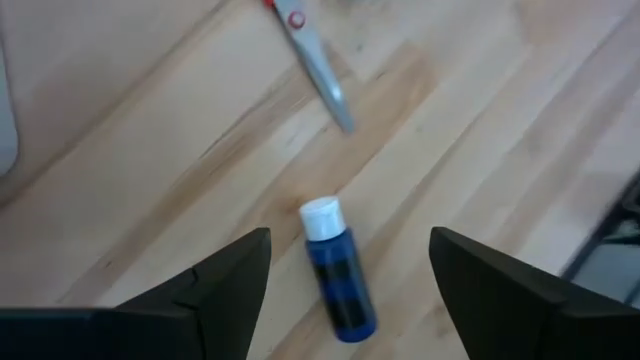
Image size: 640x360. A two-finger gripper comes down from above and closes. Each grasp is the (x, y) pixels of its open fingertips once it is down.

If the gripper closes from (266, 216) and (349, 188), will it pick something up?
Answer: No

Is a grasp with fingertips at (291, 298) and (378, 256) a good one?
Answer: Yes

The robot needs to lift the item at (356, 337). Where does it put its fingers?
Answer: [[298, 280], [366, 251]]

